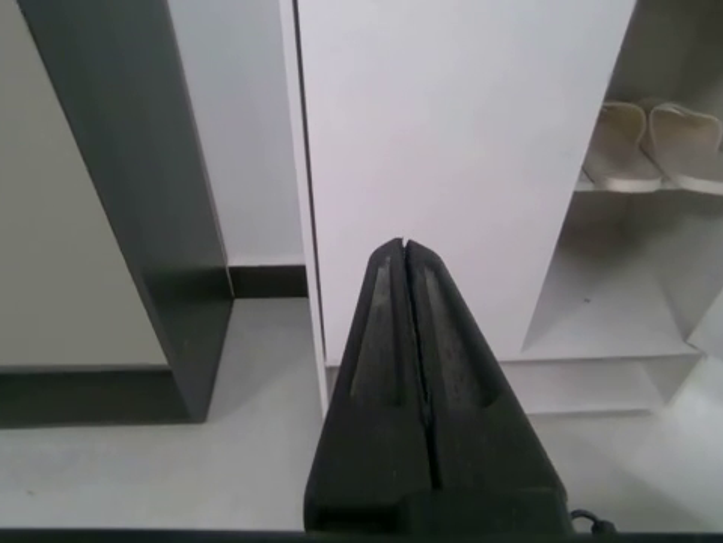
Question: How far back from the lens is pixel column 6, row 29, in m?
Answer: 0.369

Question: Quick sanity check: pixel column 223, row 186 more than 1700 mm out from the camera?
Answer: no

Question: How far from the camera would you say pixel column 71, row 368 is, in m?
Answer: 0.618

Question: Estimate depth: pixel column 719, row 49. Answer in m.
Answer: 0.585

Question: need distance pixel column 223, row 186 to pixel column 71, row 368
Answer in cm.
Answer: 33.4

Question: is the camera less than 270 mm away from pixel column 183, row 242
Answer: no

